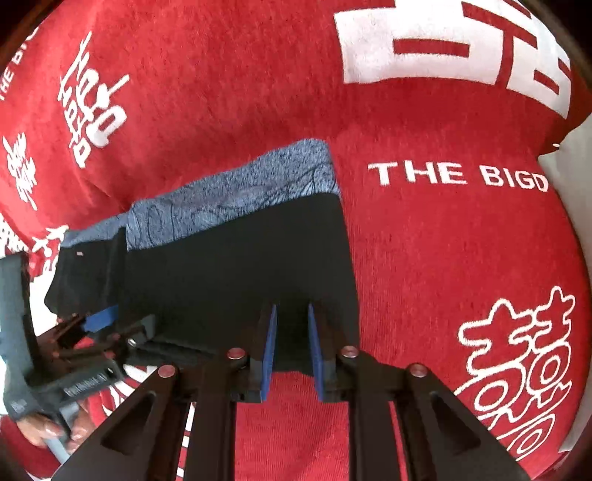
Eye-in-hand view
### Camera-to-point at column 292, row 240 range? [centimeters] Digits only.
14.6

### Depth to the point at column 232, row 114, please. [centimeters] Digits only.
17.8

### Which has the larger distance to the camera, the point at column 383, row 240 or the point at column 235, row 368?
point at column 383, row 240

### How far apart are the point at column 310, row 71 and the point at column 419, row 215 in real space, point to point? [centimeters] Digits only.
14.5

